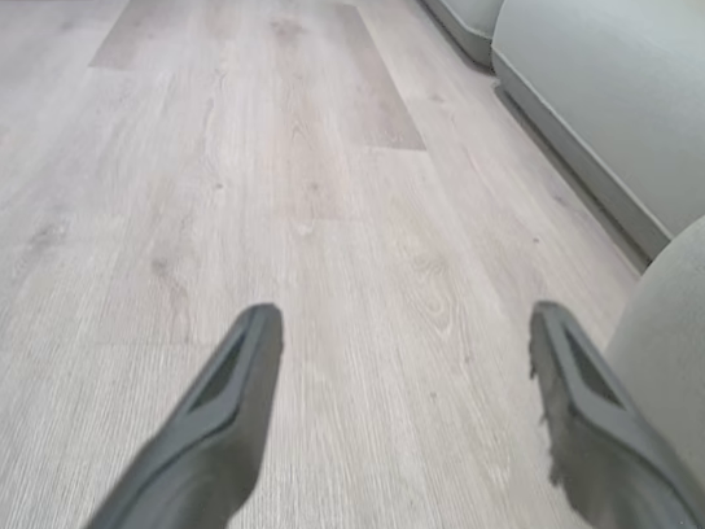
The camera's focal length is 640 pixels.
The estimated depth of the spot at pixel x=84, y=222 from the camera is 992 mm.
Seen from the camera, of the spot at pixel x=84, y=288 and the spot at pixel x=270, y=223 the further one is the spot at pixel x=270, y=223.
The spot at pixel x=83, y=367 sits 755 mm from the camera.
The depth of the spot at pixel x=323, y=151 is 1284 mm.
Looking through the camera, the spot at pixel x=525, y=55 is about 1477 mm away.
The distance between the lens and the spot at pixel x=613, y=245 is 1108 mm.
